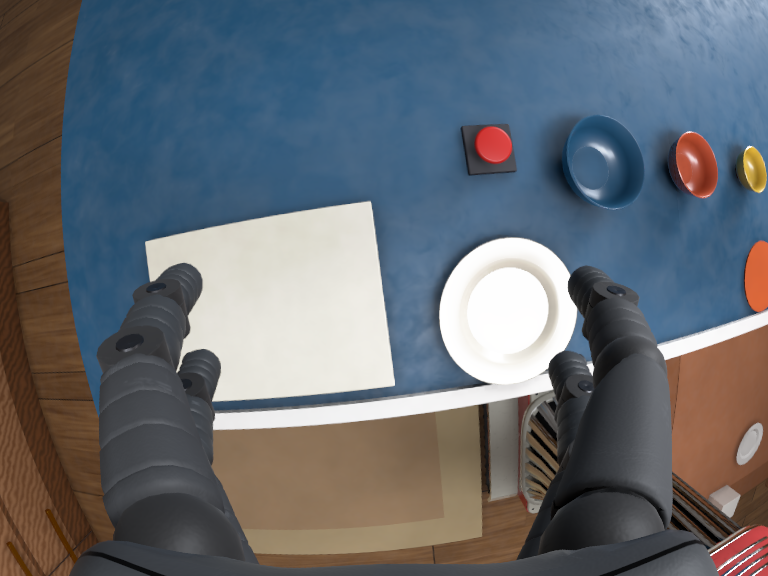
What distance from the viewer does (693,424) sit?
127.2cm

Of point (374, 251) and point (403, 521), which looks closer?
point (374, 251)

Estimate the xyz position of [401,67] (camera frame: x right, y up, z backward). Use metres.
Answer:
(0.022, 0.276, -0.421)

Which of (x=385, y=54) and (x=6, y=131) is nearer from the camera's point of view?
(x=385, y=54)

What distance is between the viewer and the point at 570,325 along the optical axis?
1.435 feet

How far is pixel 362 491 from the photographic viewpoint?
1.272 meters

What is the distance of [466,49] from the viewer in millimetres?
419

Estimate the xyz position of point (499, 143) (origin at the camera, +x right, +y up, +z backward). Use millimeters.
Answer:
(134, 168, -406)

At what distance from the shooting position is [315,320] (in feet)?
1.433

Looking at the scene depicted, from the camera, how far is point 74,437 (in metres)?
1.277

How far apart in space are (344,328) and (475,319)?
0.157 meters

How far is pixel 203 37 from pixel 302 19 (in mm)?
145

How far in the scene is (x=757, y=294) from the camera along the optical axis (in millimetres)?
451

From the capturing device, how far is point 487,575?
30 millimetres

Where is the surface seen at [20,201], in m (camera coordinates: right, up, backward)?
(-1.705, 0.406, -1.165)

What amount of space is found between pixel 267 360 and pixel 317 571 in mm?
433

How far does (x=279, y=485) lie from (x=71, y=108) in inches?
53.01

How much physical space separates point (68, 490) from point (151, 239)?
6.289 ft

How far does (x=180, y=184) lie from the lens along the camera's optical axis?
0.432 meters

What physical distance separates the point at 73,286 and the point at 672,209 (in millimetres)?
907

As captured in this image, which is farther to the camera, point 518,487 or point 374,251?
point 518,487
